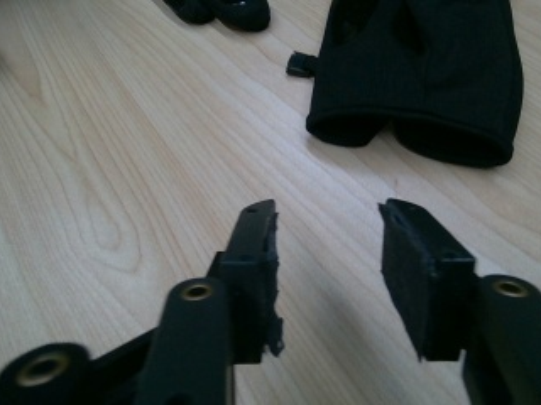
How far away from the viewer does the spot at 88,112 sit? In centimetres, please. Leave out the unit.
18.9
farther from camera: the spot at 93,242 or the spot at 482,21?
spot at 482,21
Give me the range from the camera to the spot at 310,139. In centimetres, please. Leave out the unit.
16.7
